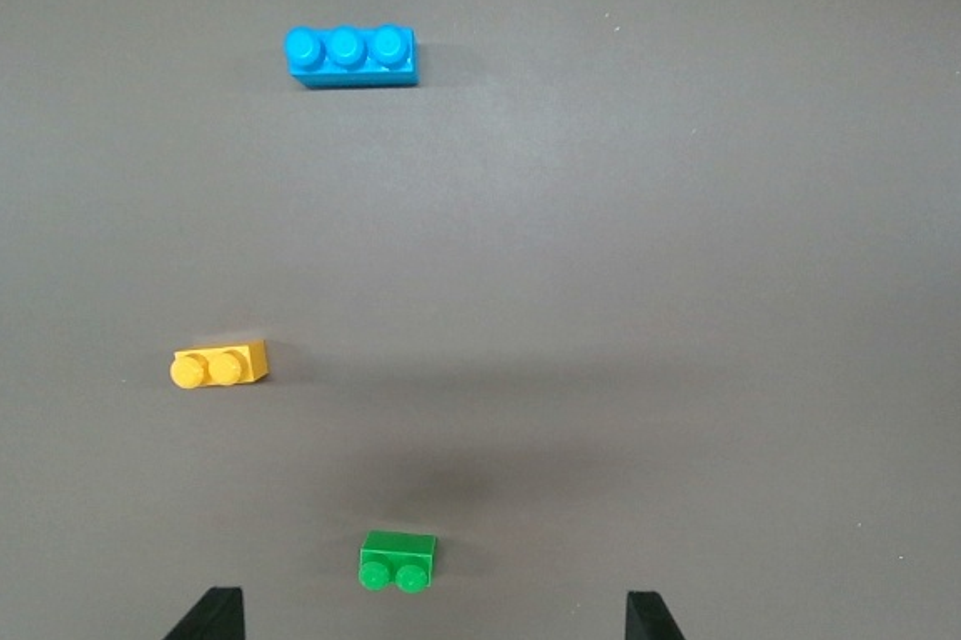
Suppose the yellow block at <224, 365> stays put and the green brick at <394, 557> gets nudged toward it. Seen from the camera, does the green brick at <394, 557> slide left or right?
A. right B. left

B

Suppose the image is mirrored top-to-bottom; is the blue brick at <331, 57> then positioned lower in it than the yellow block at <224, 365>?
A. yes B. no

A

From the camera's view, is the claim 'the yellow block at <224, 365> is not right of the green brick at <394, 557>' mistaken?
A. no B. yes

A

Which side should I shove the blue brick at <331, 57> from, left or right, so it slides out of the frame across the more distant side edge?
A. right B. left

B

